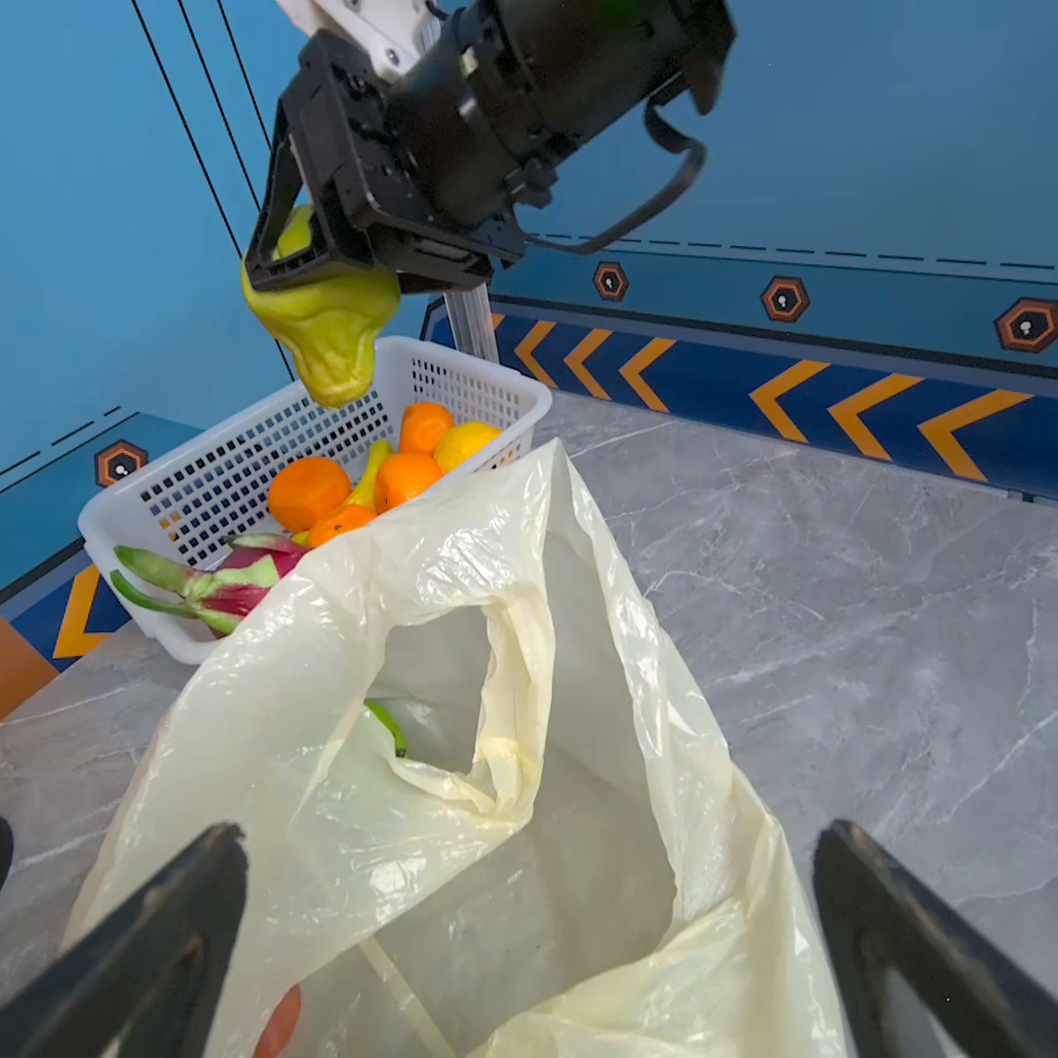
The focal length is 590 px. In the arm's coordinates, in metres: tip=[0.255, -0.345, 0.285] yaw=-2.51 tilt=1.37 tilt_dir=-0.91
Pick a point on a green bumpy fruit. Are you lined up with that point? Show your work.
Green bumpy fruit: at (325, 317)
Spot straight below the gripper: below the picture
Gap right in the picture ≈ -0.104 m
Gap up in the picture ≈ 0.262 m
Picture right, in the arm's axes = (cos(yaw), sin(yaw)) = (cos(-2.51), sin(-2.51)) = (-0.807, -0.590)
Picture up, in the arm's axes = (-sin(yaw), cos(yaw)) = (0.590, -0.807)
Move = gap right × picture right + gap up × picture up = -0.104 × (-0.807, -0.590) + 0.262 × (0.590, -0.807) = (0.239, -0.150) m
New position = tip + move = (0.255, -0.345) + (0.239, -0.150) = (0.494, -0.495) m
Length of the move = √(0.239² + (-0.150)²) = 0.282 m
Lined up (within 0.02 m)? 0.282 ≥ 0.02, so no
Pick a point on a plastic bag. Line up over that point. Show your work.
Plastic bag: at (525, 890)
Spot straight below the gripper: below the picture
Gap right in the picture ≈ -0.035 m
Gap up in the picture ≈ 0.099 m
Picture right, in the arm's axes = (cos(yaw), sin(yaw)) = (cos(-2.51), sin(-2.51)) = (-0.807, -0.590)
Picture up, in the arm's axes = (-sin(yaw), cos(yaw)) = (0.590, -0.807)
Move = gap right × picture right + gap up × picture up = -0.035 × (-0.807, -0.590) + 0.099 × (0.590, -0.807) = (0.087, -0.059) m
New position = tip + move = (0.255, -0.345) + (0.087, -0.059) = (0.342, -0.404) m
Length of the move = √(0.087² + (-0.059)²) = 0.105 m
Lined up before moving (within 0.02 m)? 0.105 ≥ 0.02, so no
